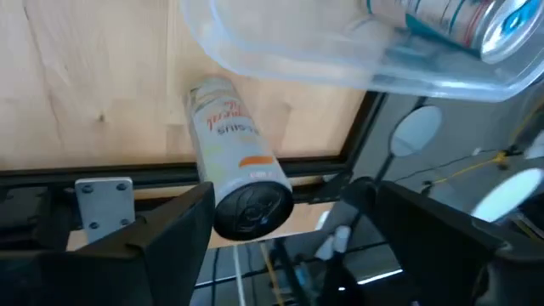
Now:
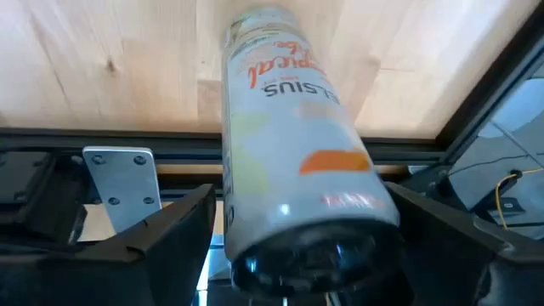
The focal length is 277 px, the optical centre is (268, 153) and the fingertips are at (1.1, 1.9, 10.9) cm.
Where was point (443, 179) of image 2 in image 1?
[348, 183]
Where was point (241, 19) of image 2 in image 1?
[198, 87]
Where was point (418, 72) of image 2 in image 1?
[317, 112]
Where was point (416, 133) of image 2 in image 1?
[324, 152]
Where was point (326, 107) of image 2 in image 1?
[251, 137]
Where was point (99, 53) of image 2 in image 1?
[94, 109]
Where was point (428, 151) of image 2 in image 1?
[335, 164]
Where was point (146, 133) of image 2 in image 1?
[126, 166]
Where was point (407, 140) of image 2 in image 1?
[320, 157]
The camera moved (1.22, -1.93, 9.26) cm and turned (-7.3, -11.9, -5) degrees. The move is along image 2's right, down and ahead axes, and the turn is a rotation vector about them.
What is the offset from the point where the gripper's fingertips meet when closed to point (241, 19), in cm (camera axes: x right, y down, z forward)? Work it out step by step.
Match in image 1: (198, 87)
Lens distortion: small
Corrected for the turn = (198, 87) rotated by (7.3, 11.9, 5) degrees = (263, 47)
Shift in y = 47 - 19 = 28 px
Pixels from centre = 47 - 153 = -106 px
Depth = (focal length × move down - pixels from centre × move ahead) / shift = (277 × (-1.93) - (-106) × 9.26) / 28 = (-534.61 - (-981.56)) / 28 = 446.95 / 28 = 16.0 cm
Right of the camera = (x - centre x) × depth / focal length = (241 - 268) × 16.0 / 277 = -1.6 cm
Down from the camera = (y - centre y) × depth / focal length = (19 - 153) × 16.0 / 277 = -7.7 cm
Offset = (right, down, depth) - fingertips = (-1.6, -7.7, 16.0) - (1.1, 1.9, 10.9) = (-2.7, -9.6, 5.1) cm
Is that point where the fingertips would close? no
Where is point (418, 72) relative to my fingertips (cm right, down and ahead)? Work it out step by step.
Match in image 1: (317, 112)
Lens distortion: small
Corrected for the turn = (317, 112) rotated by (7.3, 11.9, 5) degrees = (387, 79)
Shift in x = 387 - 418 = -31 px
Pixels from centre = 387 - 268 = 119 px
Depth = (focal length × move right - pixels from centre × move ahead) / shift = (277 × 1.22 - 119 × 9.26) / (-31) = (337.94 - 1101.94) / (-31) = -764 / (-31) = 24.6 cm
Right of the camera ≈ 13.5 cm
Down from the camera ≈ -7.3 cm
Offset = (right, down, depth) - fingertips = (13.5, -7.3, 24.6) - (1.1, 1.9, 10.9) = (12.4, -9.2, 13.7) cm
Is that point where the fingertips would close? no
